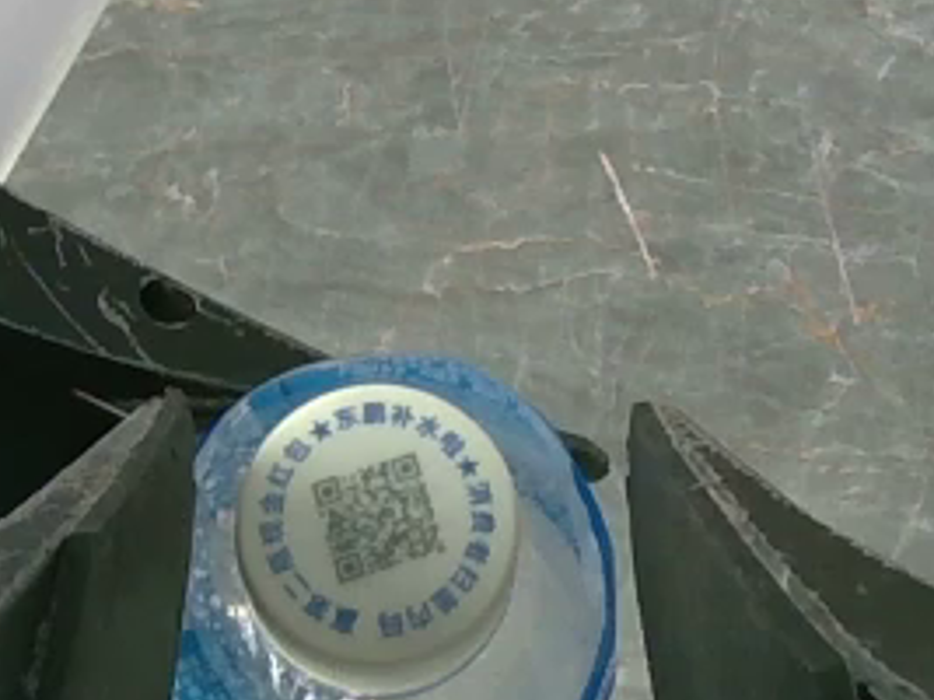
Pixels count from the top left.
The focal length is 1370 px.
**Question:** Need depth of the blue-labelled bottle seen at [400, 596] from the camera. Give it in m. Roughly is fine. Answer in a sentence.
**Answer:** From the viewpoint of this photo, the blue-labelled bottle seen at [400, 596] is 0.15m away.

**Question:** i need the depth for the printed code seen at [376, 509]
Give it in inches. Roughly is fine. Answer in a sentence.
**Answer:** From where the picture was taken, the printed code seen at [376, 509] is about 6in away.

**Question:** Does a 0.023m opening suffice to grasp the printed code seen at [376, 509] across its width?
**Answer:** yes

